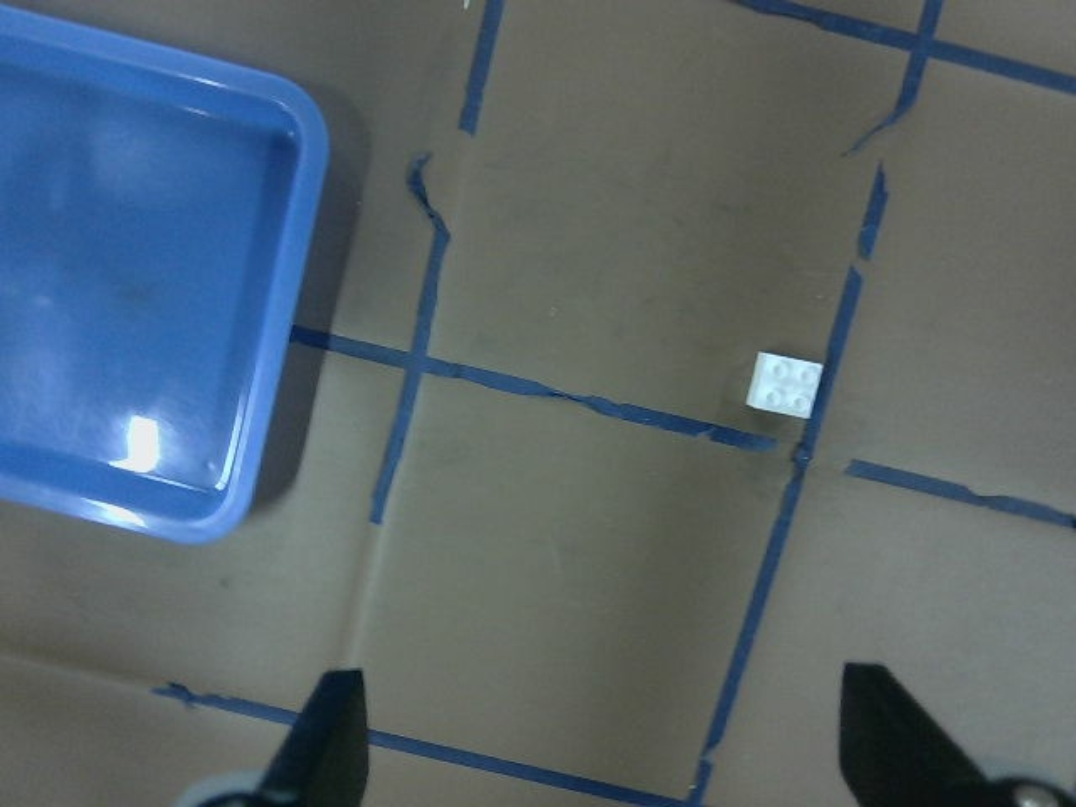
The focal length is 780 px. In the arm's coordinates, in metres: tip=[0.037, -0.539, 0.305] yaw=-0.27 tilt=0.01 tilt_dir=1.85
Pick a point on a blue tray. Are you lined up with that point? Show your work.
Blue tray: pixel (162, 168)
Where the gripper would land: (567, 458)
Offset right in the picture ≈ -0.228 m
Offset up in the picture ≈ 0.172 m
Picture right, in the arm's axes = (cos(yaw), sin(yaw)) = (cos(-0.27), sin(-0.27)) = (0.964, -0.267)
Picture up, in the arm's axes = (-sin(yaw), cos(yaw)) = (0.267, 0.964)
Move = offset right × picture right + offset up × picture up = -0.228 × (0.964, -0.267) + 0.172 × (0.267, 0.964) = (-0.174, 0.227) m
Goal = tip + move = (0.037, -0.539) + (-0.174, 0.227) = (-0.137, -0.312) m
Length of the move = √((-0.174)² + 0.227²) = 0.286 m
Lined up (within 0.02 m)? 0.286 ≥ 0.02, so no
